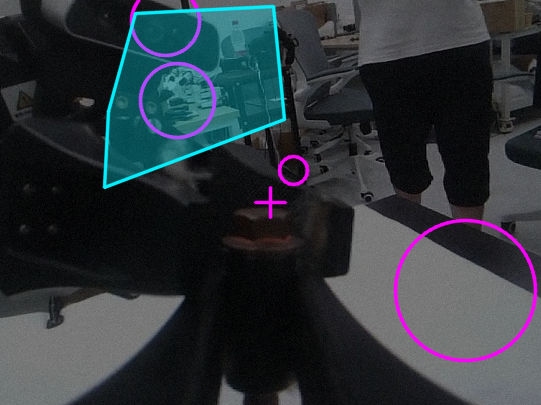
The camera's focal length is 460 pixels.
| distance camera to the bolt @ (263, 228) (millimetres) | 109 |
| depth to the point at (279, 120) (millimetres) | 2152 |
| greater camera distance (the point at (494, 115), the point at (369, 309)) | point at (494, 115) |
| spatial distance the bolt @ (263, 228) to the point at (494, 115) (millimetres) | 3261 |
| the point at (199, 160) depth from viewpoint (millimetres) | 193 |
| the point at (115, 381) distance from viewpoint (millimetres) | 71 |
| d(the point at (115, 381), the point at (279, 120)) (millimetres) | 2123 |
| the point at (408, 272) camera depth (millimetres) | 607 |
